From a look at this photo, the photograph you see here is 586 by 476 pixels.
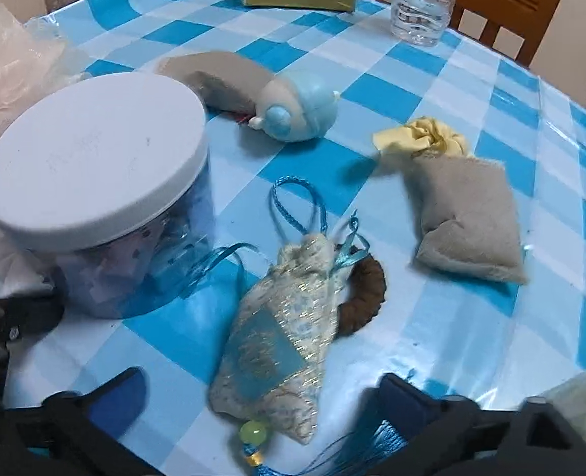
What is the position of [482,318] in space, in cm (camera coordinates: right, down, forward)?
(10.3, 4.0, 18.4)

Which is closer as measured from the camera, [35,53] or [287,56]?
[35,53]

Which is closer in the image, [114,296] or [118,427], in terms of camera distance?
[118,427]

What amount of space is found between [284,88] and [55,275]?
0.16m

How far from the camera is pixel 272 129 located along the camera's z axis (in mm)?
221

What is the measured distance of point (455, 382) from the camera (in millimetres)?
161

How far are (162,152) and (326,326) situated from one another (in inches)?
3.45

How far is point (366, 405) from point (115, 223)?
125mm

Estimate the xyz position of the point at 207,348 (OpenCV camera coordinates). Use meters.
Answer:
(-0.038, 0.049, 0.160)

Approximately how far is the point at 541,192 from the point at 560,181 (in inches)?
1.67

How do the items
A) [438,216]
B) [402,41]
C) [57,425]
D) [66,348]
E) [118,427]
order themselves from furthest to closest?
[402,41] → [438,216] → [66,348] → [118,427] → [57,425]

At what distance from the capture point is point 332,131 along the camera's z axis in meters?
0.26

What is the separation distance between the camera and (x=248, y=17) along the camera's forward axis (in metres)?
0.38

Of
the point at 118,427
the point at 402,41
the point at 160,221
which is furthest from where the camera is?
the point at 402,41

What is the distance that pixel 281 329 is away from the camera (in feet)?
0.43

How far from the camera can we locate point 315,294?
0.453 ft

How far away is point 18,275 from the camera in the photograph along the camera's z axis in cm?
13.6

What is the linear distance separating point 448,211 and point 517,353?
0.09m

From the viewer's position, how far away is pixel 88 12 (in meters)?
0.34

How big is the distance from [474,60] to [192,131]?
0.41 metres

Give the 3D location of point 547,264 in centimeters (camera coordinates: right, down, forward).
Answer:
(17.1, 1.1, 21.3)

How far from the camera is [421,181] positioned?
8.69 inches

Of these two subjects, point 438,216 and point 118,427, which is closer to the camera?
point 118,427
